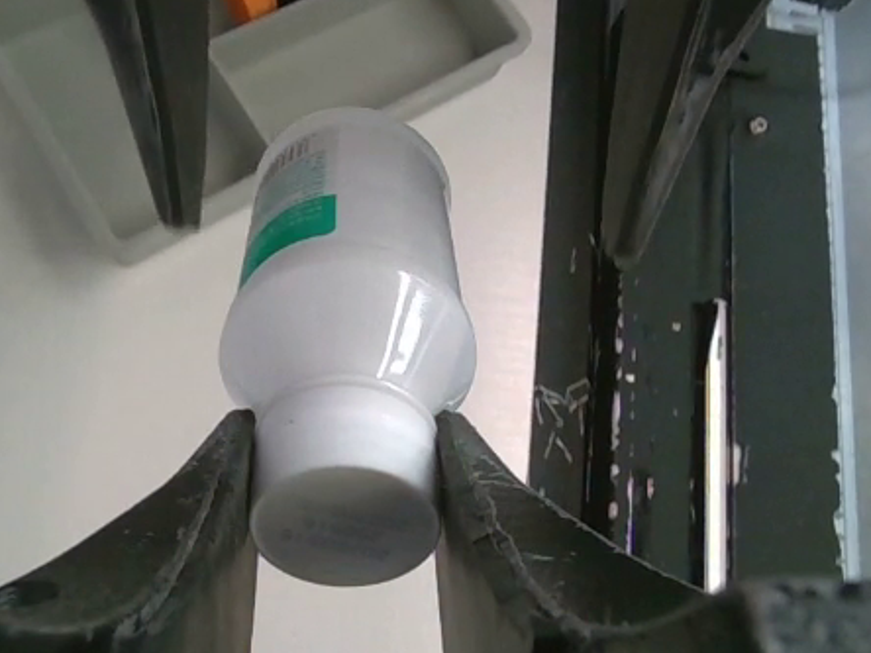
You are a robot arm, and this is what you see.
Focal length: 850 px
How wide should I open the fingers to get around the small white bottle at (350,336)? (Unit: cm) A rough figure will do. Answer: ~4 centimeters
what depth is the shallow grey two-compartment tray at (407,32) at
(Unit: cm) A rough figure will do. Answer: ~44 centimeters
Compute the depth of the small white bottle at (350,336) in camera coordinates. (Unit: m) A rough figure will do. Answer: ~0.14 meters
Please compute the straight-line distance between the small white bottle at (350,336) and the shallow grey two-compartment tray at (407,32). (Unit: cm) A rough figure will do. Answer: ~35 centimeters
